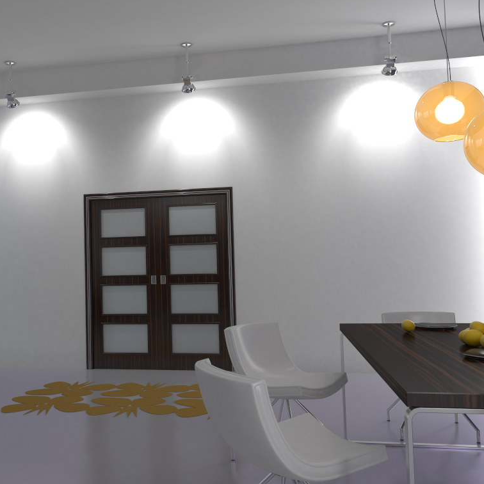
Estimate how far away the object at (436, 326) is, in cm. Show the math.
Endpoints: (414, 325), (457, 325)
Physical size ≈ 25.6 cm
Apparent size = 457 - 414 = 43 px
Focal length ≈ 570 px
Distance from the camera = focal length * physical size / apparent size = 570 * 25.6 / 43 = 339.3 cm
